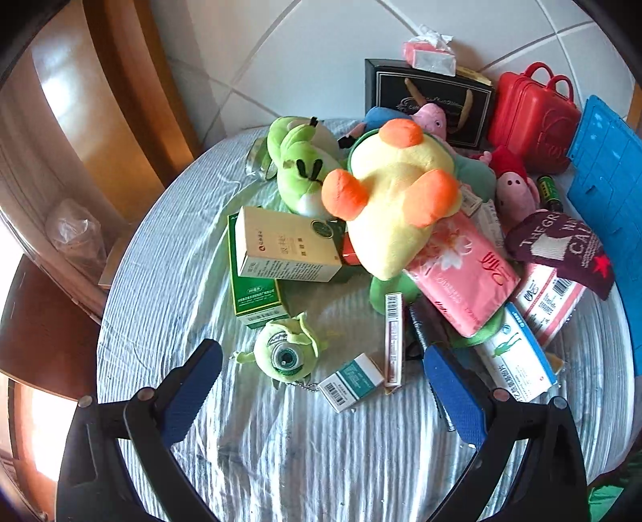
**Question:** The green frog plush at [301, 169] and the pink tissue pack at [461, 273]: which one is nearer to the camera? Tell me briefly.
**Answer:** Should be the pink tissue pack.

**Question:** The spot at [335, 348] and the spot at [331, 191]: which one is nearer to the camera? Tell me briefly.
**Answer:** Should be the spot at [331, 191].

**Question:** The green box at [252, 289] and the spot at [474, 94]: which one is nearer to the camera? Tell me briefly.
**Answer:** Should be the green box at [252, 289].

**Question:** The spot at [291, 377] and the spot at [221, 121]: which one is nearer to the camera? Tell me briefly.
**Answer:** Should be the spot at [291, 377].

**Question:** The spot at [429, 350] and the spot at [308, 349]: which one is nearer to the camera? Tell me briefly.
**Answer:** Should be the spot at [429, 350].

